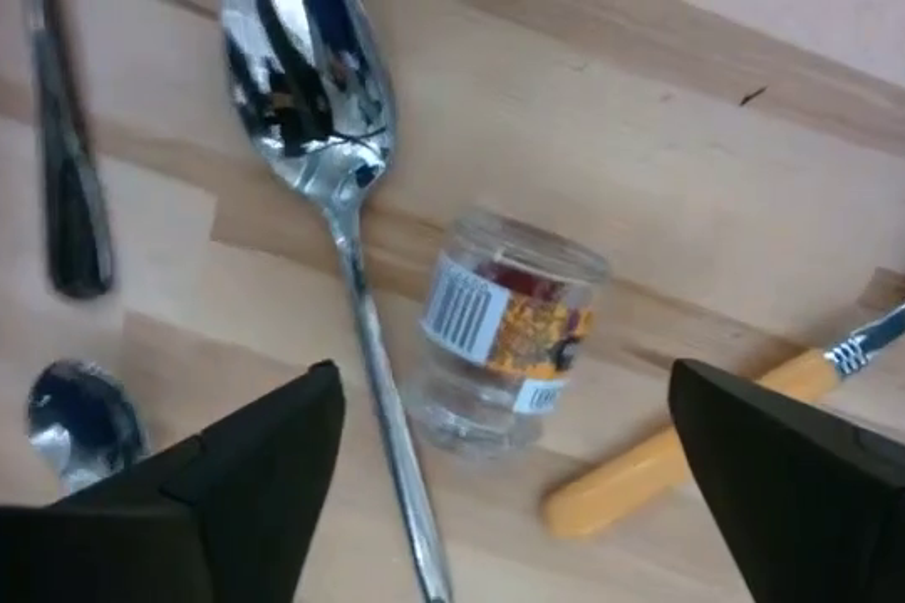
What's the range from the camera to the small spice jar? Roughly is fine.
approx. 12 centimeters

